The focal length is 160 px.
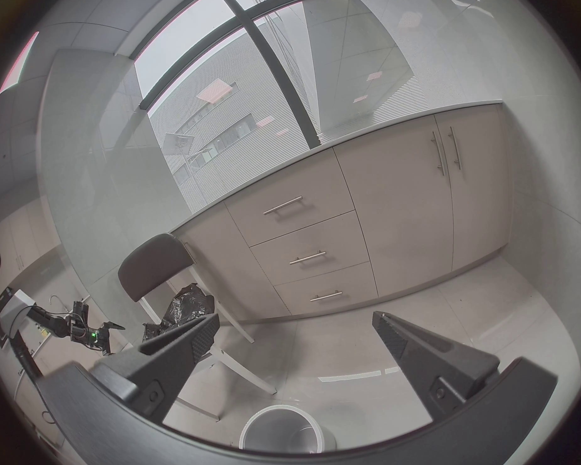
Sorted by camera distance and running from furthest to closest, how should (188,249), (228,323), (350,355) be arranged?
(228,323)
(188,249)
(350,355)

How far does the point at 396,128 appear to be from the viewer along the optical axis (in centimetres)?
38.8

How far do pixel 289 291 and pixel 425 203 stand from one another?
666 millimetres

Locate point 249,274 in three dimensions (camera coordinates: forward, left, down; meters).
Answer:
(0.742, 0.196, 0.196)

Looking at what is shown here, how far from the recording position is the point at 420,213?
473mm

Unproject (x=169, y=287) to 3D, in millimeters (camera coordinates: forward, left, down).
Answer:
(954, 856, 385)

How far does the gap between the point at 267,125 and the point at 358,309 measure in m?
1.185

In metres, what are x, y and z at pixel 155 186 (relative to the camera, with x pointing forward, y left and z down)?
(1.044, 1.084, -0.367)

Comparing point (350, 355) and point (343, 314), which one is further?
point (343, 314)

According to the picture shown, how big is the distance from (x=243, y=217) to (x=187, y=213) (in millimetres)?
1000

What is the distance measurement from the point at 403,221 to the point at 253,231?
22.20 inches

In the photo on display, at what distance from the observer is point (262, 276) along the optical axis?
73.0 centimetres

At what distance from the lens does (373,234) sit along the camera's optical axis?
546 millimetres

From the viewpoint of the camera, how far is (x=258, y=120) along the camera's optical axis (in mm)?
872

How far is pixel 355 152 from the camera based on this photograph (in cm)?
44.6

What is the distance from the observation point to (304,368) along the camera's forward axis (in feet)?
1.979

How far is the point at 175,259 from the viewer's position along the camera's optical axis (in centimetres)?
64.3

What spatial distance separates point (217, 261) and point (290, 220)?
0.435 m

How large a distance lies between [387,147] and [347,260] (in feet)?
1.393

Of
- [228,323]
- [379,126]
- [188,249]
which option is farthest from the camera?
[228,323]

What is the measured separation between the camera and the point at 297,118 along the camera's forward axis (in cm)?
79.5

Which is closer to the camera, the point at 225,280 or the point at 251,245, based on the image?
the point at 251,245
